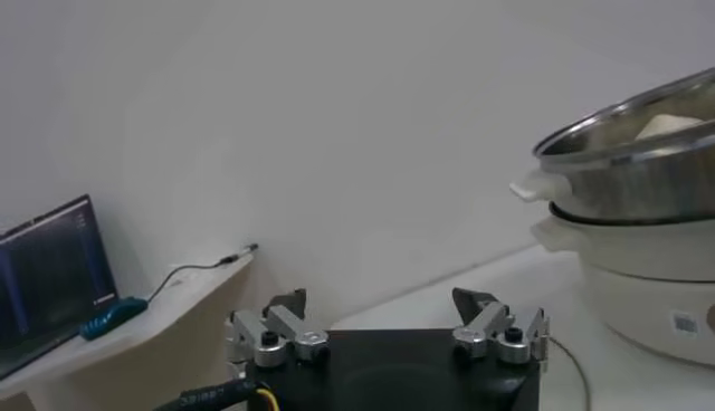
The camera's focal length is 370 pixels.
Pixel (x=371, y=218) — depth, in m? I'd estimate 0.746 m.
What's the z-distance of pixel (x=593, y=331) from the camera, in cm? I'd say 43.0 cm.
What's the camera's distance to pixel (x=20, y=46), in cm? Around 75.6 cm.
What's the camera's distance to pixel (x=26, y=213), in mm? Somewhere near 836 mm.
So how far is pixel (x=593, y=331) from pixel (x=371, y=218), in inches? Best guess: 16.7 in.
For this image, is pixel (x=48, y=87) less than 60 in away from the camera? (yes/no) Yes.
